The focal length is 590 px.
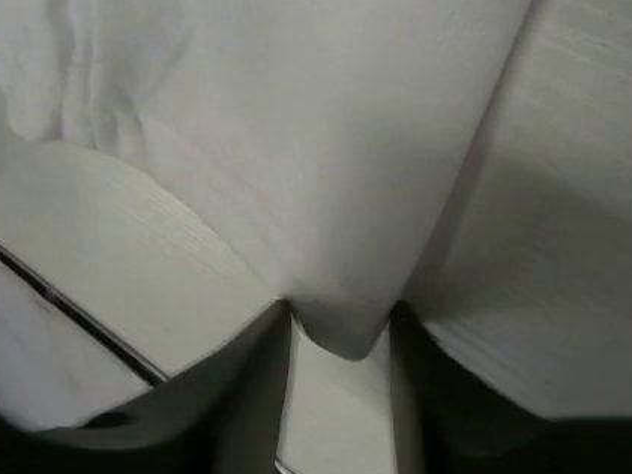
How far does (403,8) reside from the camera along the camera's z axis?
101mm

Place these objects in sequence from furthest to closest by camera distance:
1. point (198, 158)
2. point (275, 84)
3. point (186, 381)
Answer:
point (198, 158), point (275, 84), point (186, 381)

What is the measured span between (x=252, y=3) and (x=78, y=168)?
119 mm

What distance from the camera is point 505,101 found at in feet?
0.330

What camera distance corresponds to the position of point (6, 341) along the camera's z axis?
413 millimetres

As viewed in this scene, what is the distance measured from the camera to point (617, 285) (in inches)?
4.16

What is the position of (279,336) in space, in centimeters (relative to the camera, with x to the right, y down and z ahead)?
(-0.7, 2.0, 12.0)

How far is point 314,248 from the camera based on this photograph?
0.142 metres

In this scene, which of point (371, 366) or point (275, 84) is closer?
point (275, 84)

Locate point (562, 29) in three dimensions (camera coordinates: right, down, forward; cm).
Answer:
(3.8, -3.2, 8.8)

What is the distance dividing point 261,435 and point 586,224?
0.224ft

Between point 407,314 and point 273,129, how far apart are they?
0.051 m

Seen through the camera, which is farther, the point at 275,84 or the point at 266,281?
the point at 266,281

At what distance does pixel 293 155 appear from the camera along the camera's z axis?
0.134 meters

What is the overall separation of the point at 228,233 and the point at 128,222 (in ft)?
0.216

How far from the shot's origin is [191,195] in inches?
6.52

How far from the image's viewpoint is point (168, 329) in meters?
0.243

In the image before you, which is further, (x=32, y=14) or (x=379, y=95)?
(x=32, y=14)

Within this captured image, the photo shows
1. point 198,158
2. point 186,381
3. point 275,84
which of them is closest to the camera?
point 186,381

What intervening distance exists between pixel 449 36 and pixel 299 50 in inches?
1.30

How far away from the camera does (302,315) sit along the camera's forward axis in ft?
0.519

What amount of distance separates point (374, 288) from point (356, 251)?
1.1 centimetres

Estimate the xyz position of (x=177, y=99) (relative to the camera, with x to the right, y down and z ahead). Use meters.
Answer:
(-0.034, -0.034, 0.150)
